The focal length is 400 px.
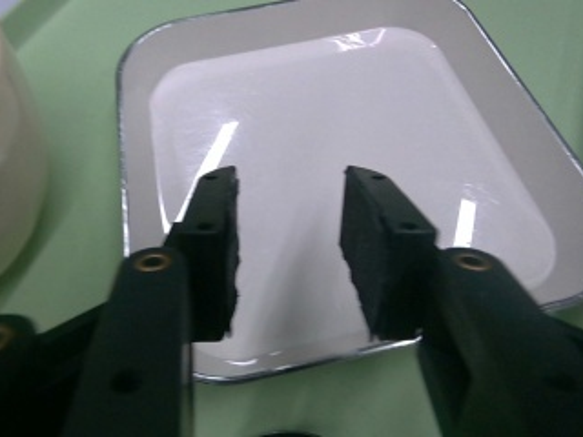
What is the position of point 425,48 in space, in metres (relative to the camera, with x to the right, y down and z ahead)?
(0.066, -0.084, 0.200)

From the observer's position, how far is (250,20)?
0.191m

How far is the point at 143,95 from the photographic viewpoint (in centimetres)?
18.2

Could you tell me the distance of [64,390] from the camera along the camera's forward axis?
2.39 inches

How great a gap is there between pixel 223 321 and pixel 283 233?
68mm

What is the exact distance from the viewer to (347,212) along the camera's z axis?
4.23 inches

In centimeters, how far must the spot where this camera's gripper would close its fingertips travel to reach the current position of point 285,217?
4.6

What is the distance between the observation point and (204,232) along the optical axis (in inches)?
3.14

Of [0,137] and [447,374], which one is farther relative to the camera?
[0,137]

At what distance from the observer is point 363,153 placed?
6.63 inches

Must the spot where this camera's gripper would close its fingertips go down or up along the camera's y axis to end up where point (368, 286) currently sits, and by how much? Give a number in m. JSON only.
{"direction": "down", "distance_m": 0.020}

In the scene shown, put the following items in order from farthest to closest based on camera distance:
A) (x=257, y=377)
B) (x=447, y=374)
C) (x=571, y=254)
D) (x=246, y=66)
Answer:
(x=246, y=66)
(x=571, y=254)
(x=257, y=377)
(x=447, y=374)

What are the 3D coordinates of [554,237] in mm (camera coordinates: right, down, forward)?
(96, 7, 150)

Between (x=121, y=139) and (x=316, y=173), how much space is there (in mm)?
82

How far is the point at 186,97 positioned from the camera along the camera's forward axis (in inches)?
7.20

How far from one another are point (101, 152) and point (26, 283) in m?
0.062

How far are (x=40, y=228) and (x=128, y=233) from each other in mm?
41

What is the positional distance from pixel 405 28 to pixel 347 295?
0.481 feet

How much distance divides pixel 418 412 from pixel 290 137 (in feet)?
0.372

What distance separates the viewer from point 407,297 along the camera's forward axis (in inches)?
3.29

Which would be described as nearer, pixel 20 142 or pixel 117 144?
pixel 20 142

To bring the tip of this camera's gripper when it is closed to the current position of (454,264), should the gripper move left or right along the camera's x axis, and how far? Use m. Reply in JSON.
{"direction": "right", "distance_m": 0.033}

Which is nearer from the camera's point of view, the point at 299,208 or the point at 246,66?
the point at 299,208

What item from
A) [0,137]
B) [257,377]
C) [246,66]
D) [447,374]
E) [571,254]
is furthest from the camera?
[246,66]

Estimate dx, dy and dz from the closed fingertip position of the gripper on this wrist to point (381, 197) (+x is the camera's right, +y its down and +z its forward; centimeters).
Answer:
(2.3, 0.0, -1.5)

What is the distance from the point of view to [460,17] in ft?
0.620

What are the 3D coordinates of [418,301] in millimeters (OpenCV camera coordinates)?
(26, 17, 84)
